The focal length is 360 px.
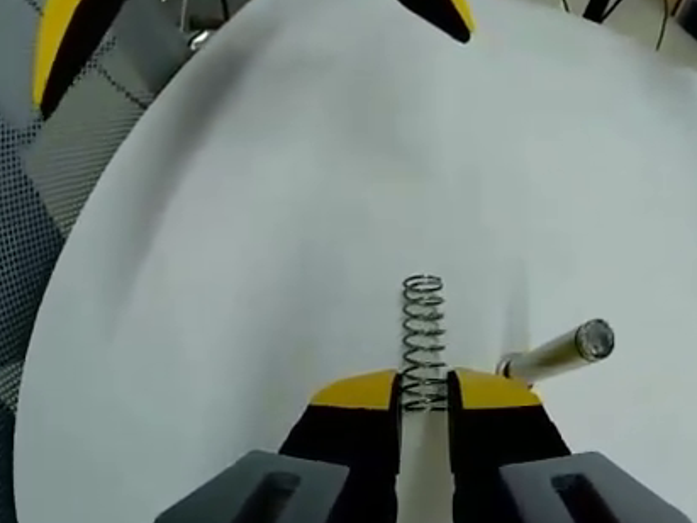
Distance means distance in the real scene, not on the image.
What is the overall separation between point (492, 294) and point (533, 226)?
0.142 ft

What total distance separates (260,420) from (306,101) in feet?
0.550

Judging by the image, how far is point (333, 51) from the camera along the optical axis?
220mm

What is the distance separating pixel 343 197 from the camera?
0.162m

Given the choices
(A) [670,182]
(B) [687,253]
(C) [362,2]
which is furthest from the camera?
(C) [362,2]

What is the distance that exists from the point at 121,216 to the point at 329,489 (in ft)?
0.552

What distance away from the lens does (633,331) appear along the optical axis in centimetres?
12.5

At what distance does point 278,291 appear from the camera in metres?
0.143

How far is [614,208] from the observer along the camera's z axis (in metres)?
0.157

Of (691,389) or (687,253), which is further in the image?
(687,253)

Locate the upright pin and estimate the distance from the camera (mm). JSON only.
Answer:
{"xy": [555, 355], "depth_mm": 86}

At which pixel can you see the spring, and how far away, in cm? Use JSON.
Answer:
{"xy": [423, 325], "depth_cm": 13.4}

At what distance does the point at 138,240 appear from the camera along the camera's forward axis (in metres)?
0.154

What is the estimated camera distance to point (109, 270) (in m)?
0.147

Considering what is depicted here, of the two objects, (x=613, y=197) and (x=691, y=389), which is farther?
(x=613, y=197)

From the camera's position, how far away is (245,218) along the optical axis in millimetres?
158

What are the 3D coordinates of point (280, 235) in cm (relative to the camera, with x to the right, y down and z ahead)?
(-3.0, -1.1, 15.4)

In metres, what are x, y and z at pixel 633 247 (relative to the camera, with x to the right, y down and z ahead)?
(0.148, -0.003, 0.145)

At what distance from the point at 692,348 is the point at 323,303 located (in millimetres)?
186
